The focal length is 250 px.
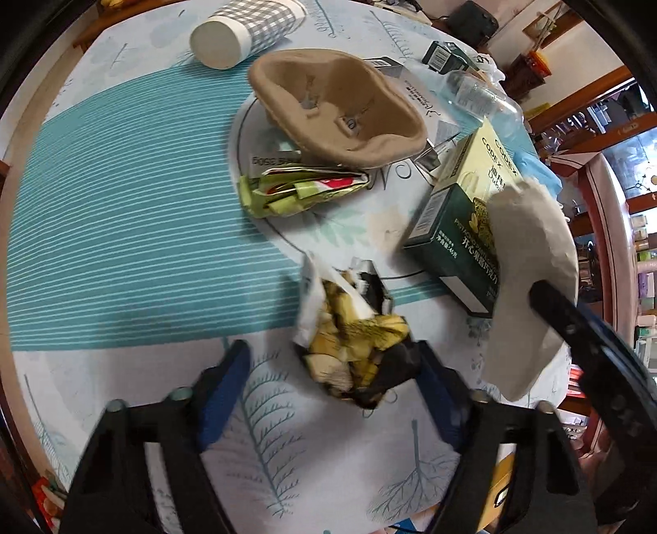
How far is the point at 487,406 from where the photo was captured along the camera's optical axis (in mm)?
62

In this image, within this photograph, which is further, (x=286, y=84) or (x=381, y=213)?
(x=381, y=213)

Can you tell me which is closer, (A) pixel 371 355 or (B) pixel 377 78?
(A) pixel 371 355

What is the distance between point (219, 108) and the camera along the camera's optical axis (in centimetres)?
13.5

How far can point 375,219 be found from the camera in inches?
6.07

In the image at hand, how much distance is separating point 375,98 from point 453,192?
77 millimetres

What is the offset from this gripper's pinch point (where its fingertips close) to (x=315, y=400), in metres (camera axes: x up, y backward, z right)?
(-0.035, -0.003, -0.006)

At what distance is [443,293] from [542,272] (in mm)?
74

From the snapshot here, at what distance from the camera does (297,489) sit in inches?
4.82

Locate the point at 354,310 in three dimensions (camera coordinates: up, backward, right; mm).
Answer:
(-13, -99, 11)

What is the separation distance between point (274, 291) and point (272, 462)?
10.6cm

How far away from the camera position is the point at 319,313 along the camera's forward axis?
0.101 metres

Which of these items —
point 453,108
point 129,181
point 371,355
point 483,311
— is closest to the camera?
point 371,355

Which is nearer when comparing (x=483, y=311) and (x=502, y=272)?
(x=502, y=272)

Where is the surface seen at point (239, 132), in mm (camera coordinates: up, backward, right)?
(94, -137, -57)

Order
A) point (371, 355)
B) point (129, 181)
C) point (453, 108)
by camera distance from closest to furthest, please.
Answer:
1. point (371, 355)
2. point (129, 181)
3. point (453, 108)

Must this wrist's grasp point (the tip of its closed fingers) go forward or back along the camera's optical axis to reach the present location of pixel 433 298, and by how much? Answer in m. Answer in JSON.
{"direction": "forward", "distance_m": 0.029}

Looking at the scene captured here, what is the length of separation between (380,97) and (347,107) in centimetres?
2.3

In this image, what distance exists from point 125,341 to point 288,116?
0.146m

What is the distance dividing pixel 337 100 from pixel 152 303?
0.547 feet

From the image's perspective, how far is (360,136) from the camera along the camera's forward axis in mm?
149

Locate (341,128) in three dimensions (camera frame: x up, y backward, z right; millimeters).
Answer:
(99, -146, 9)

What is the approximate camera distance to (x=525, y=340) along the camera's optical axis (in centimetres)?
11.0

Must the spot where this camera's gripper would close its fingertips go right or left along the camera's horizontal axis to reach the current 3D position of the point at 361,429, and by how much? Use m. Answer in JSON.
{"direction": "right", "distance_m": 0.022}

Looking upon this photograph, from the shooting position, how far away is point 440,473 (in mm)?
150

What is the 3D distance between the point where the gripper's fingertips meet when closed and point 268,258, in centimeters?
5.6

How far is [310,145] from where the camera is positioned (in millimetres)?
97
